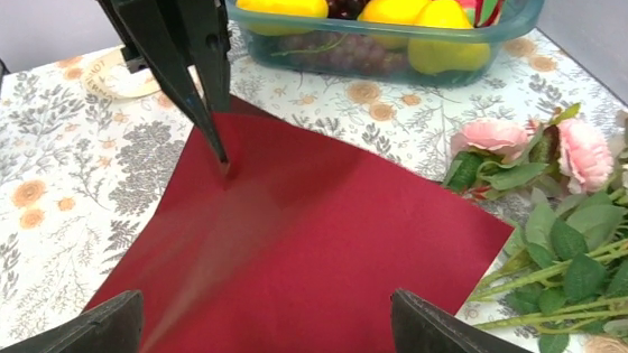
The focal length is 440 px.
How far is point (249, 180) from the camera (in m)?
0.290
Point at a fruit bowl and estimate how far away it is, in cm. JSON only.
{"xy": [340, 47], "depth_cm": 50.4}
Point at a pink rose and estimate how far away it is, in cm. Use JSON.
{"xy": [587, 160], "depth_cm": 35.9}
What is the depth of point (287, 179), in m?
0.259
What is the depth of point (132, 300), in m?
0.139
